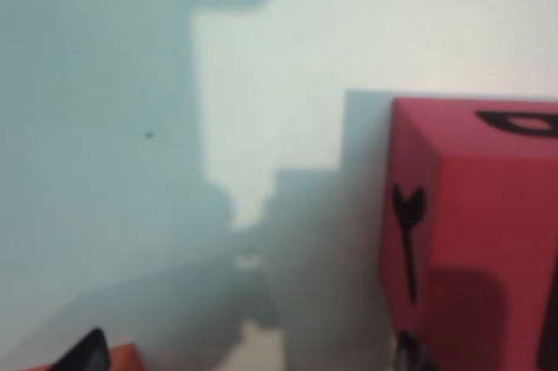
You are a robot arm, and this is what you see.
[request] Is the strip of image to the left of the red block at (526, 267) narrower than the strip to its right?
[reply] no
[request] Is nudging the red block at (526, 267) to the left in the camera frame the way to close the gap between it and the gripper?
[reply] yes
